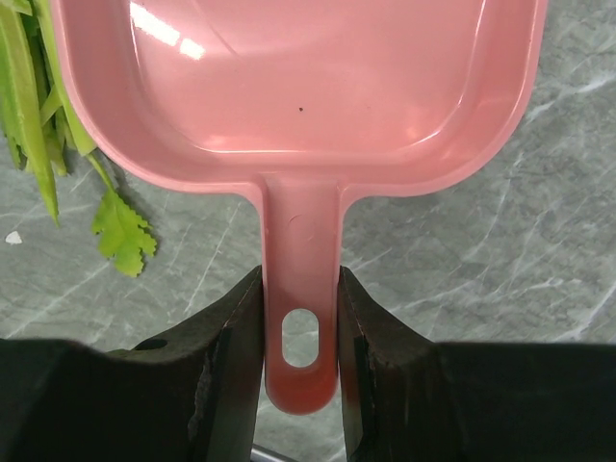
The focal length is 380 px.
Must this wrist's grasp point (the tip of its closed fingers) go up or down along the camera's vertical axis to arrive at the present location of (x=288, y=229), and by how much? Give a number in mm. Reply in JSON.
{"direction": "up", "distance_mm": 18}

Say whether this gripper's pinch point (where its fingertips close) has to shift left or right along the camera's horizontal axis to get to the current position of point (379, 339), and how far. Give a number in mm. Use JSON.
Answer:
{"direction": "right", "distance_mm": 19}

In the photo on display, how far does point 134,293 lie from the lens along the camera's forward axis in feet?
0.84

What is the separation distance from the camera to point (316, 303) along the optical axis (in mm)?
129

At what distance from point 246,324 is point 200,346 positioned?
0.074 ft

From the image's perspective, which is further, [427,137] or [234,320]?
[427,137]

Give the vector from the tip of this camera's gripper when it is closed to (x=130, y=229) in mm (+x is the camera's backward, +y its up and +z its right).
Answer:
(-88, 18, -111)

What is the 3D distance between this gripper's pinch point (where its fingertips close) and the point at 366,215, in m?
0.12

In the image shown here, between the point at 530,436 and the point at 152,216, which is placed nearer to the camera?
the point at 530,436

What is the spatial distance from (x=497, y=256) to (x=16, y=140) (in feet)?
1.04

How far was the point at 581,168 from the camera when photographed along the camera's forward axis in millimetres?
266

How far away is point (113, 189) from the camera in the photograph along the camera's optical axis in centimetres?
22.9

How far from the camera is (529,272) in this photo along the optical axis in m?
0.28

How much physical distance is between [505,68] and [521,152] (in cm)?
16.0

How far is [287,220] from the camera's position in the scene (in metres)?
0.12

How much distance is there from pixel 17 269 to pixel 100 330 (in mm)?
65

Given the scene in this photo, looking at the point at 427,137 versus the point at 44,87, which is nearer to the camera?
the point at 427,137

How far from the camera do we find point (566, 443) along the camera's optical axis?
0.094 feet

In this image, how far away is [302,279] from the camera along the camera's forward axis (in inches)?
4.97

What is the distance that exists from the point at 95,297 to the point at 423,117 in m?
0.24

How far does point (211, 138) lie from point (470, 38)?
0.327ft

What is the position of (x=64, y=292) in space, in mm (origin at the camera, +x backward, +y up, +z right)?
(-251, -42, -168)

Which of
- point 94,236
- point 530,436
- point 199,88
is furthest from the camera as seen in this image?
point 94,236

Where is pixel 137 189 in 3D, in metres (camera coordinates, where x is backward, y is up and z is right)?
(-0.238, 0.025, -0.112)

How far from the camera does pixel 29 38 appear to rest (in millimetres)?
186

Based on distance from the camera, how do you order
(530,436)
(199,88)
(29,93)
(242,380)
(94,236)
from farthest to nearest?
(94,236) → (29,93) → (199,88) → (242,380) → (530,436)

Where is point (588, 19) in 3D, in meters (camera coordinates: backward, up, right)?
(-0.238, 0.133, 0.173)
